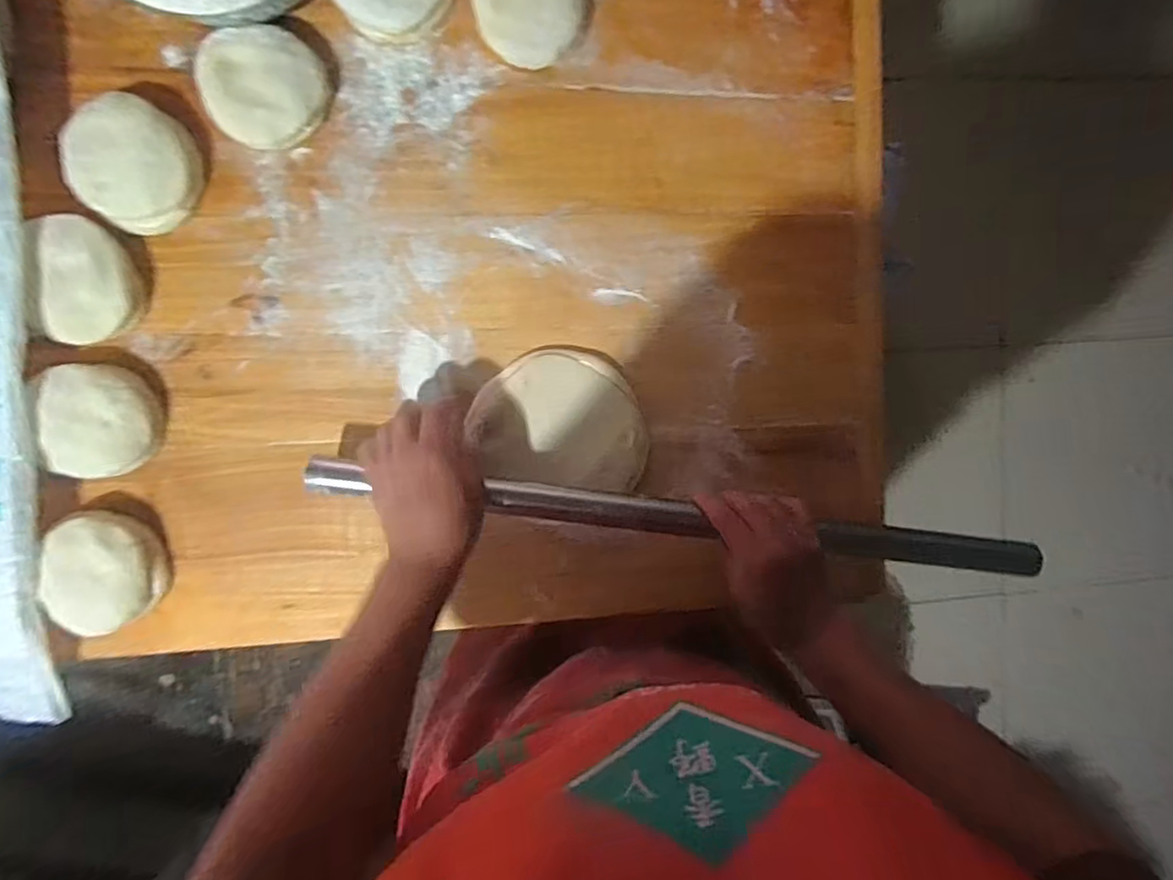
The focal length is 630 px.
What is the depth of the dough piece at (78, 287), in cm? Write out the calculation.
Opposite edges: (80, 214), (80, 346)
Physical size: about 10.9 cm
Apparent size = 346 - 214 = 132 px
Depth = focal length * physical size / apparent size = 630 * 10.9 / 132 = 52.0 cm
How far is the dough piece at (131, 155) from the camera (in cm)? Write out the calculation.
Opposite edges: (67, 119), (196, 206)
Physical size: about 12.6 cm
Apparent size = sqrt((196 - 67)^2 + (206 - 119)^2) = 156 px
Depth = focal length * physical size / apparent size = 630 * 12.6 / 156 = 50.9 cm
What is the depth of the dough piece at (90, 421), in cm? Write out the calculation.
Opposite edges: (33, 418), (165, 418)
Physical size: about 10.9 cm
Apparent size = 165 - 33 = 132 px
Depth = focal length * physical size / apparent size = 630 * 10.9 / 132 = 52.0 cm
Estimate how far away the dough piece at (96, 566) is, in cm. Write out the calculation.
Opposite edges: (37, 574), (171, 574)
Physical size: about 11.3 cm
Apparent size = 171 - 37 = 134 px
Depth = focal length * physical size / apparent size = 630 * 11.3 / 134 = 53.1 cm
